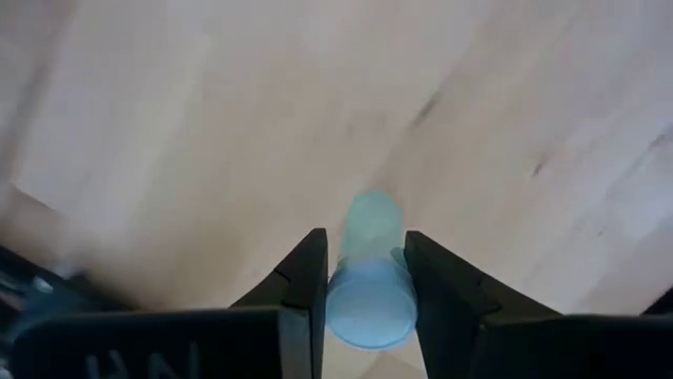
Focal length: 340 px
[request] Which one is more in the foreground, the point at (433, 136) or the small pale green bottle at (367, 284)?
[reply] small pale green bottle at (367, 284)
[request] Identify the one closer to the camera: the point at (401, 296) or the point at (237, 119).
[reply] point at (401, 296)
[request] Between the point at (150, 192) and the point at (644, 110), which is at greater depth?
[reply] point at (150, 192)
[request] Tell me how far into the scene the point at (551, 228) sits, measured from the camera. Measure in centimetres. Leave out the unit.
[reply] 24.5
[request] depth of the point at (421, 203)
Measure in centimetres. Leave out the unit.
[reply] 24.8
